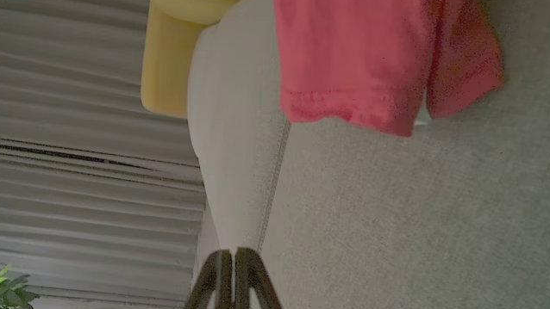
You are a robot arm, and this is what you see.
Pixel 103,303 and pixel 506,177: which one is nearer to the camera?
pixel 506,177

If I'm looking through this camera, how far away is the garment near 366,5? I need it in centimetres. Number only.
19

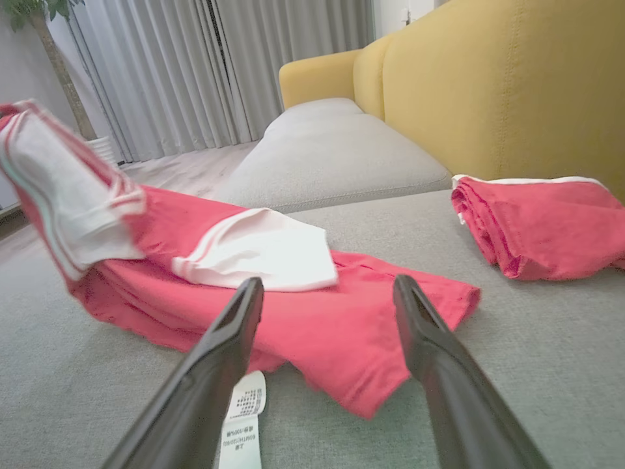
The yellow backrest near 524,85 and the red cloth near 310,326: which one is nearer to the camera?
red cloth

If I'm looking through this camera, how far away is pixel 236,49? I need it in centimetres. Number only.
335

